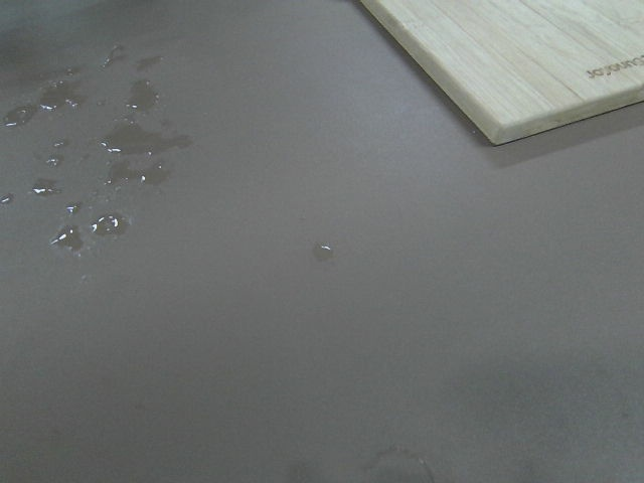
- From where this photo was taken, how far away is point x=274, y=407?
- I'd say 21.4cm.
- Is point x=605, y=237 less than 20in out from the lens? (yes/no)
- Yes
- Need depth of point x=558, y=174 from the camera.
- Maybe 29.3cm.
